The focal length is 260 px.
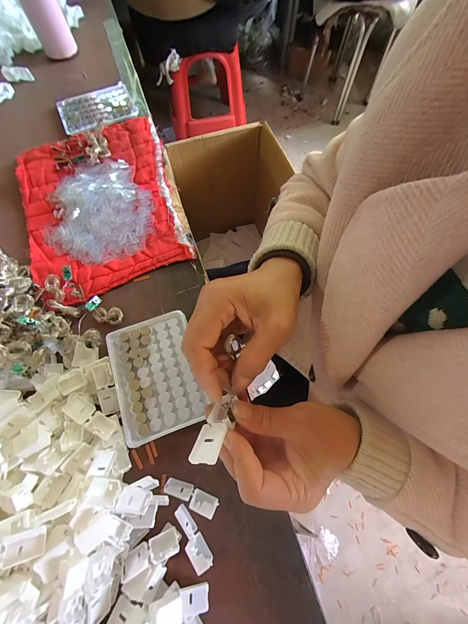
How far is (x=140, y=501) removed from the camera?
24.2 centimetres

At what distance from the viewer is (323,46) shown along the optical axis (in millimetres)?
1303

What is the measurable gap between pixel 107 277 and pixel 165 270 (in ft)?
0.255

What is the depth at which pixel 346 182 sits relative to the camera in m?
0.206

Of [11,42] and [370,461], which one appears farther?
[11,42]

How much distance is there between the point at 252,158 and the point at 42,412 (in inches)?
35.84

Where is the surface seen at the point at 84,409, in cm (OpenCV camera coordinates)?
(-15.2, 10.0, 26.8)

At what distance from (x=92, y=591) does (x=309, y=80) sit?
2.150 metres

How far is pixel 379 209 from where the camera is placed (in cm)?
18.0

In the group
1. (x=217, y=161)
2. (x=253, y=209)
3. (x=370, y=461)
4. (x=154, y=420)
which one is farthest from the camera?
(x=253, y=209)

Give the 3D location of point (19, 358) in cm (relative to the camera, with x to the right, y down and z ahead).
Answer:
(-23.0, 5.0, 28.1)

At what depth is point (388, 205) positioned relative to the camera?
17.3cm

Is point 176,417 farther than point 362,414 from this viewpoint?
Yes

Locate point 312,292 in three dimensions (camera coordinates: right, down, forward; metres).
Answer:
(0.080, -0.020, 0.268)

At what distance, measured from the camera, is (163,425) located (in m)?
0.281

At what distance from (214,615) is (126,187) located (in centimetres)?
52.0

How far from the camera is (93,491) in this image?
23.5cm

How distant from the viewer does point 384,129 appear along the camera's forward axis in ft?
0.582

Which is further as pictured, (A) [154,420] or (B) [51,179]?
(B) [51,179]

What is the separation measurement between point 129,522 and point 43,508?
7.7 centimetres

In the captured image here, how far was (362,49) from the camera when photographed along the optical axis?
4.011 feet

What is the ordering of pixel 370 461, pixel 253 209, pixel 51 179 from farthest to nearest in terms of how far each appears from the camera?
pixel 253 209
pixel 51 179
pixel 370 461

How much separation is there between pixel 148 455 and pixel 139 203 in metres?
0.345
